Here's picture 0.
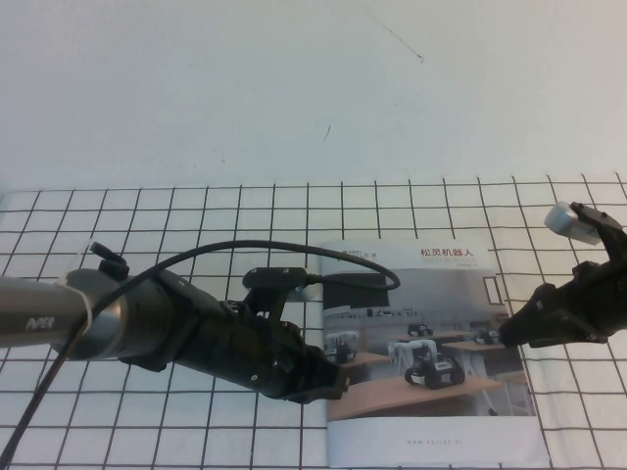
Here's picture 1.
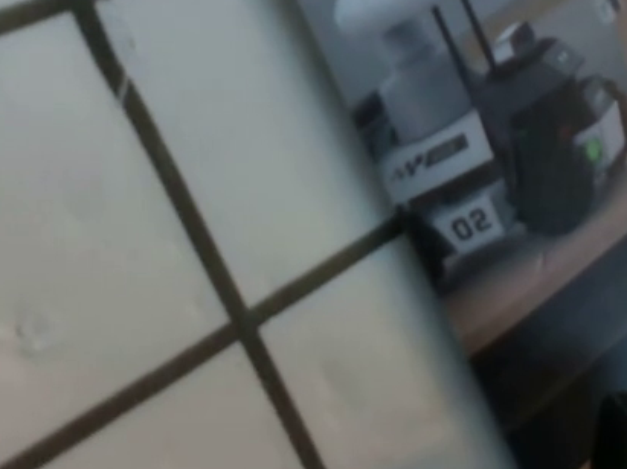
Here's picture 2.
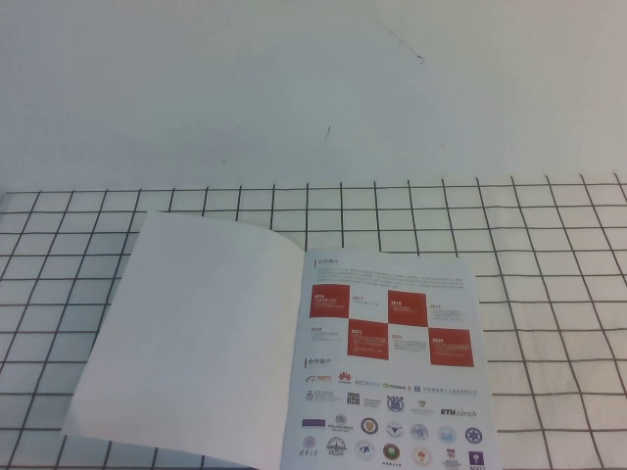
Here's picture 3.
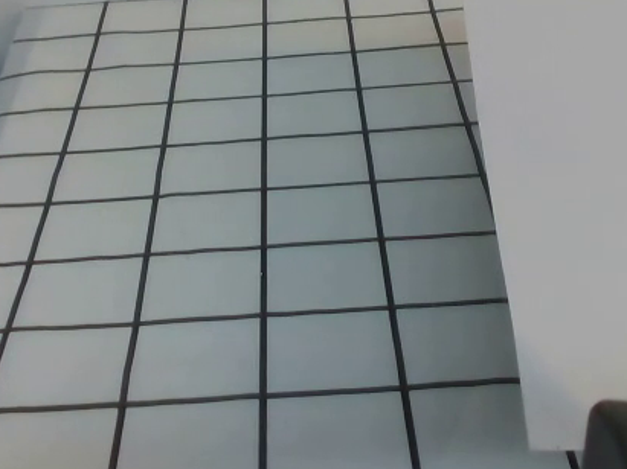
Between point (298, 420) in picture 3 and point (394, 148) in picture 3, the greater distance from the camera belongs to point (394, 148) in picture 3.
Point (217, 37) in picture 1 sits 0.111 m from the camera.
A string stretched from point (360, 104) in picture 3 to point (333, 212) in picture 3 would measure 0.088 m.
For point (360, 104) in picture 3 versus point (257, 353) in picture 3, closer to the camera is point (257, 353) in picture 3.
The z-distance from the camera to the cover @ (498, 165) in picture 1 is 0.123 m.
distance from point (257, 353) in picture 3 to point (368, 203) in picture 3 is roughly 0.099 m
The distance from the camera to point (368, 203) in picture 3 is 0.413 m.
